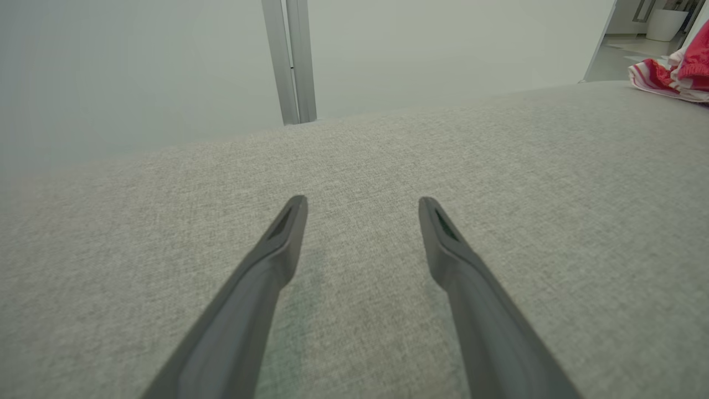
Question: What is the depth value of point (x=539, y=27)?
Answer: ~69.6 centimeters.

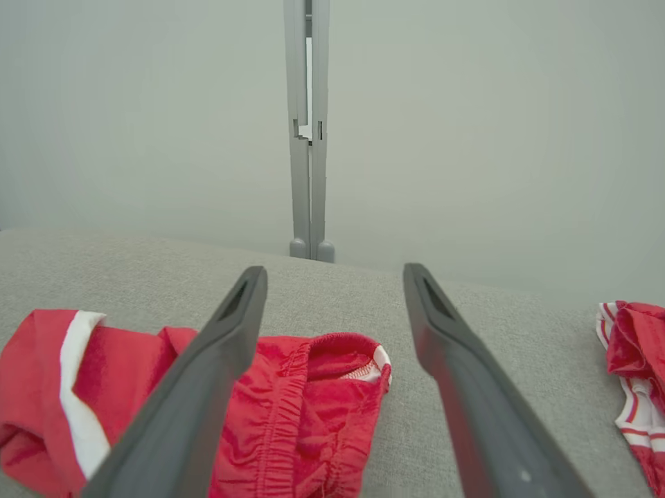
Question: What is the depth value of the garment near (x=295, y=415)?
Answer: ~18.7 centimeters.

